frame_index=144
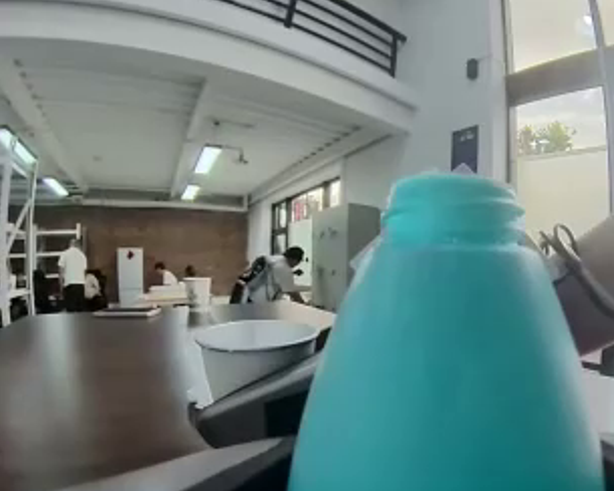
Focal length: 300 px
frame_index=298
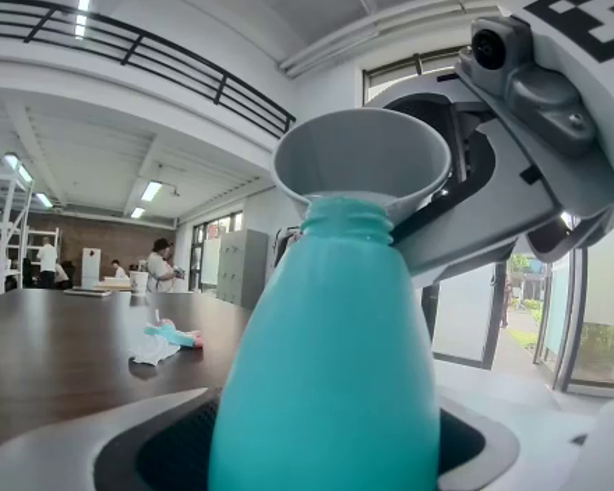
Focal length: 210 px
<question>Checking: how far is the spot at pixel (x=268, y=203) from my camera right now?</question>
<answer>about 12.2 feet</answer>
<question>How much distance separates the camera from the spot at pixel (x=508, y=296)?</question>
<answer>about 5.3 feet</answer>
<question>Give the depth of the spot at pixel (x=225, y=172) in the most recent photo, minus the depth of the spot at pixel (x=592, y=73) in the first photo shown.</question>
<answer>6.7 feet</answer>
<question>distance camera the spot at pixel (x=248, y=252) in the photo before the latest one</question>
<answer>about 22.4 feet</answer>
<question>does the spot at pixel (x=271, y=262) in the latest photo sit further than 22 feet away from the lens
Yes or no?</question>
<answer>no</answer>
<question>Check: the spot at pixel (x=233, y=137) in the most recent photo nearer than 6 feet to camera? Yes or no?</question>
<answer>no</answer>
